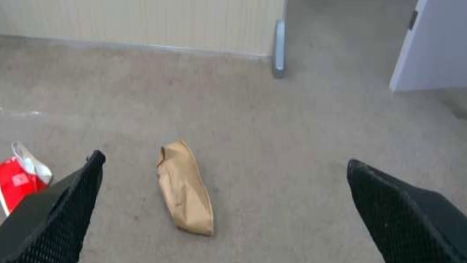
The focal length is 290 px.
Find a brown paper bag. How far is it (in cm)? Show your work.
Pixel: (186, 190)
Opposite edges: (164, 198), (204, 184)
Size in pixels = sqrt((204 - 164)**2 + (198 - 184)**2) = 42 px
Actual size ~ 8.1 cm
Distance from the camera = focal length * actual size / size in pixels = 290 * 8.1 / 42 = 55.9 cm
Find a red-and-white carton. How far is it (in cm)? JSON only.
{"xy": [18, 180], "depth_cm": 58.9}
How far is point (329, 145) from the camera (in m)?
0.765
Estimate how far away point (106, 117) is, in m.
0.805
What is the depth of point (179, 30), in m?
1.093
